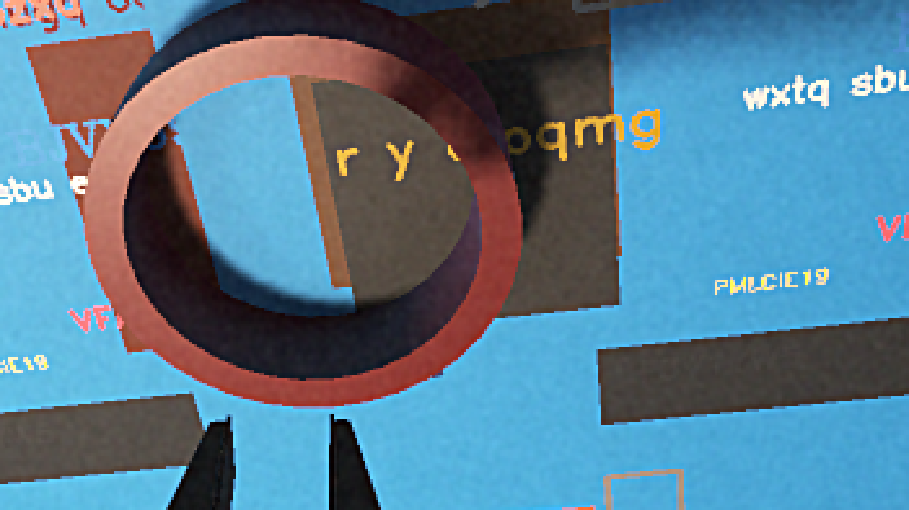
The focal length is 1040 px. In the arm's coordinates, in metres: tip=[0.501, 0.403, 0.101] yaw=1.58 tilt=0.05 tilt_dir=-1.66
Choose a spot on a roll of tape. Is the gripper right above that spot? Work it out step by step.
Roll of tape: pixel (275, 340)
Going straight down, the gripper lands at: (318, 168)
Offset right in the image ≈ -0.010 m
Offset up in the image ≈ -0.042 m
Image right, in the arm's axes = (cos(yaw), sin(yaw)) = (cos(1.58), sin(1.58)) = (-0.009, 1.000)
Image up, in the arm's axes = (-sin(yaw), cos(yaw)) = (-1.000, -0.009)
Move = offset right × image right + offset up × image up = -0.010 × (-0.009, 1.000) + (-0.042) × (-1.000, -0.009) = (0.042, -0.010) m
New position = tip + move = (0.501, 0.403) + (0.042, -0.010) = (0.543, 0.393) m
Distance to move = √(0.042² + (-0.010)²) = 0.043 m
Lined up (within 0.02 m)? 0.043 ≥ 0.02, so no
